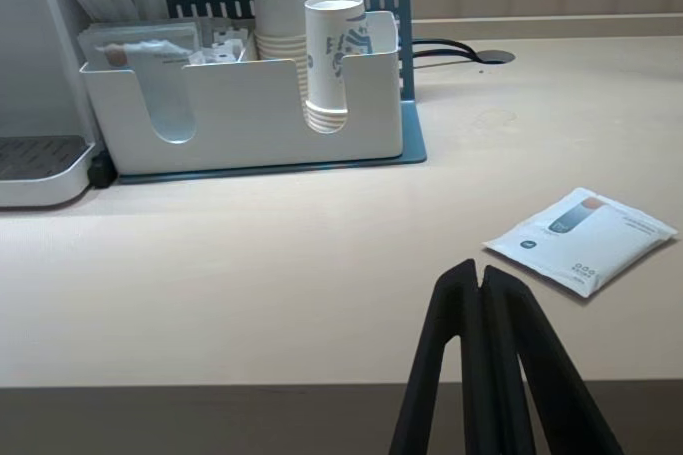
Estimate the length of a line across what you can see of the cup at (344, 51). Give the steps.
Physical span ~ 5.6 cm
Opposite edges: (307, 53), (370, 51)
Apparent span = sqrt((370 - 307)**2 + (53 - 51)**2) = 63 px
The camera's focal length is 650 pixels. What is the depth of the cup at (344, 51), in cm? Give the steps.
Depth = focal length * physical span / apparent span = 650 * 5.6 / 63 = 57.8 cm
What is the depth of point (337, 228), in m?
0.541
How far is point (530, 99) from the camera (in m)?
0.747
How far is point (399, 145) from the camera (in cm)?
62.5
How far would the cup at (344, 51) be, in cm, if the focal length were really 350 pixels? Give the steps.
Depth = focal length * physical span / apparent span = 350 * 5.6 / 63 = 31.1 cm
